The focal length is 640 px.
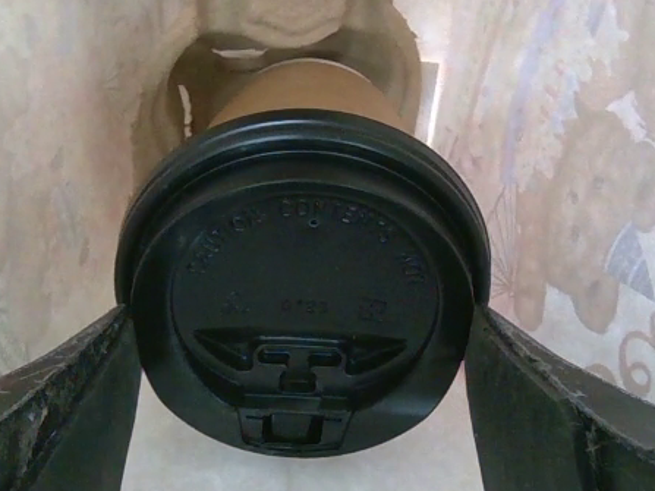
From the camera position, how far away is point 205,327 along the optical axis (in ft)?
0.465

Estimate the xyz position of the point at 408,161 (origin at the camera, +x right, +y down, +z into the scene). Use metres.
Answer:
(0.016, -0.017, 0.128)

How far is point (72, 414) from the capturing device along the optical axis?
99mm

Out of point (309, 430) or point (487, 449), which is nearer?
point (487, 449)

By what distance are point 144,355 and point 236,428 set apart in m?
0.029

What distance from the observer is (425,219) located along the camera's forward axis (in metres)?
0.127

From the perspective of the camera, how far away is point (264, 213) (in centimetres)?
12.7

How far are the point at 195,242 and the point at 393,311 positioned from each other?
0.045m

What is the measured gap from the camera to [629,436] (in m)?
0.077

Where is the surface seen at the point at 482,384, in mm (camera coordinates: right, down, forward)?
(32, 29, 133)

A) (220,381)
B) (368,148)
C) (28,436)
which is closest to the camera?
(28,436)

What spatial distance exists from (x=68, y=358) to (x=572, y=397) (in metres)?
0.080

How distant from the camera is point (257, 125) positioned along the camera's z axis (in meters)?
0.126

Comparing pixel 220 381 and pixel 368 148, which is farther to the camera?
pixel 220 381

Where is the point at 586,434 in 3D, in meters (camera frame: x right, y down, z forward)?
(0.034, 0.025, 0.083)

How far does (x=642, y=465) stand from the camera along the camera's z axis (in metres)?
0.069

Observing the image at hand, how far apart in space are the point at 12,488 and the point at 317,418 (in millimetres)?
82

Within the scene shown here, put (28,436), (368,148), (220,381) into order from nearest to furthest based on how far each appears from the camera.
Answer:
(28,436), (368,148), (220,381)

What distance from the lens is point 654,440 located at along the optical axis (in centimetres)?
7.5

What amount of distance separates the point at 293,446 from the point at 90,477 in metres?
0.061

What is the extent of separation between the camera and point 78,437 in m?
0.100

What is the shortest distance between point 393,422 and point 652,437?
0.083 metres

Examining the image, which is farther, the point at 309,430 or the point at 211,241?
the point at 309,430
